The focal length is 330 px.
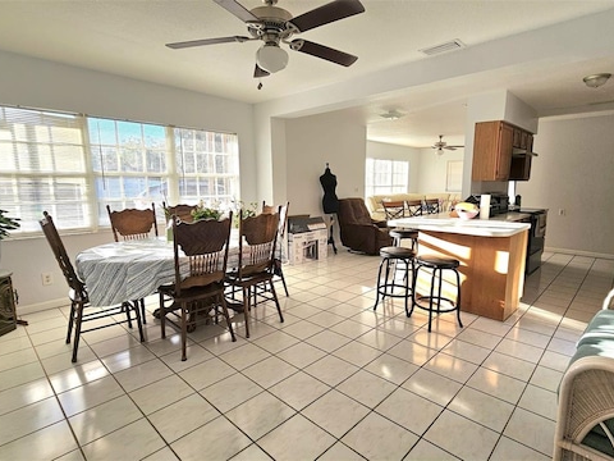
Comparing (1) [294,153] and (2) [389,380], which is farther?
(1) [294,153]

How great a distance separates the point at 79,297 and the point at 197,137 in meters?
2.73

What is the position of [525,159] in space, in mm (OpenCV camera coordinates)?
(3317, -1075, 4738)

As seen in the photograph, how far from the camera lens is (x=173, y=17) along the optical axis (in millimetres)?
2447

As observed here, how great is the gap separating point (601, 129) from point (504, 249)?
14.3ft

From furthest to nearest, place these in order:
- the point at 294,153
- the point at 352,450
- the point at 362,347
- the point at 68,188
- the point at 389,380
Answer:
the point at 294,153 > the point at 68,188 > the point at 362,347 > the point at 389,380 > the point at 352,450

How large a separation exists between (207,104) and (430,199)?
7902 millimetres

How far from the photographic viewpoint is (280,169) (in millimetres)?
5197

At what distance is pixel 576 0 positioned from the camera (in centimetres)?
204

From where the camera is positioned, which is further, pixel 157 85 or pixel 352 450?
pixel 157 85

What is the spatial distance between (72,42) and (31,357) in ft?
8.49

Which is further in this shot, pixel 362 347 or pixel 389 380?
pixel 362 347

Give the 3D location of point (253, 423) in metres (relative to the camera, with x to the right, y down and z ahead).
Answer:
(-0.28, 1.06, 1.82)

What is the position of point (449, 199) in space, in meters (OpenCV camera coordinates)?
(4.66, -1.02, 10.32)

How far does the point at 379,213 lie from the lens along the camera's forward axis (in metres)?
7.83

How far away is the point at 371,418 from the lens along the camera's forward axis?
5.91 feet

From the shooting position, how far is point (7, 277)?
302 cm

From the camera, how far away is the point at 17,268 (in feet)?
11.3

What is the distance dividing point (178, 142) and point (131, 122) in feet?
1.93

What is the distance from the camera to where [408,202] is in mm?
7658

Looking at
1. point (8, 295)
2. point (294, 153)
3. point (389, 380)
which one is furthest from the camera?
point (294, 153)

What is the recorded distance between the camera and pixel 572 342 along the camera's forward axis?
253 cm

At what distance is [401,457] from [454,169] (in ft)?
36.8
